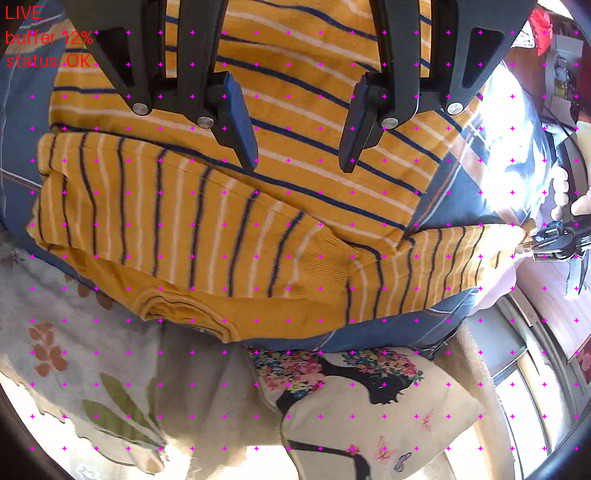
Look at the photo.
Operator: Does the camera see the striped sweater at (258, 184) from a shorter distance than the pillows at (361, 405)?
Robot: yes
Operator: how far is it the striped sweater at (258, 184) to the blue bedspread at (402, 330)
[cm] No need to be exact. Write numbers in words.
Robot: thirty-four centimetres
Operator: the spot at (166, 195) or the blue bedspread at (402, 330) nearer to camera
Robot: the spot at (166, 195)
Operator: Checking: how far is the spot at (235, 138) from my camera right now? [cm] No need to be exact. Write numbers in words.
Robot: nine centimetres
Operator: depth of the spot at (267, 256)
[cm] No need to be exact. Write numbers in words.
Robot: twenty-one centimetres
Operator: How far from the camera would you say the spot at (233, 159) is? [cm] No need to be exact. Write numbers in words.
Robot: seventeen centimetres
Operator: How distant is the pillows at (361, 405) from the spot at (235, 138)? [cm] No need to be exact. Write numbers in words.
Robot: thirty-one centimetres
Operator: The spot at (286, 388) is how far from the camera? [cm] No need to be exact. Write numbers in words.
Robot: twenty-five centimetres
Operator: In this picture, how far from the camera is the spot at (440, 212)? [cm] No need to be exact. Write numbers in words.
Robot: twenty-two centimetres
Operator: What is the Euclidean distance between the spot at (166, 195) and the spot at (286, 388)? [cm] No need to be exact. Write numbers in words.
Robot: twenty-eight centimetres
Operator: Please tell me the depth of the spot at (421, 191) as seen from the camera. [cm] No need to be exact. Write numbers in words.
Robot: twenty centimetres
